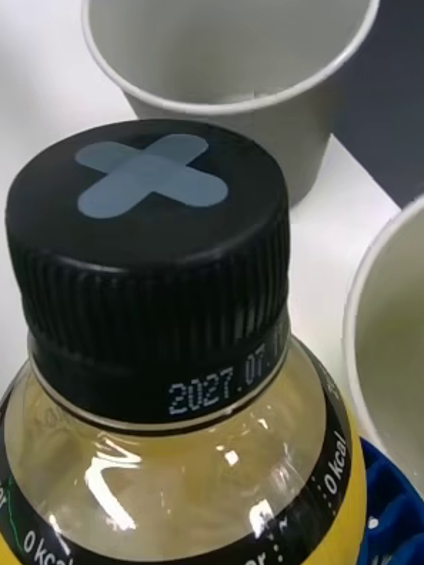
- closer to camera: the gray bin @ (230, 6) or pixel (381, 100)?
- the gray bin @ (230, 6)
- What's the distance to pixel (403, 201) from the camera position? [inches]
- 53.3 in
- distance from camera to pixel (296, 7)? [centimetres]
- 49.1 cm
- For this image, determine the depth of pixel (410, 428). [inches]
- 19.2 in
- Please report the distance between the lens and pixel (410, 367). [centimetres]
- 50.0 cm
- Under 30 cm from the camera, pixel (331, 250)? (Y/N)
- N
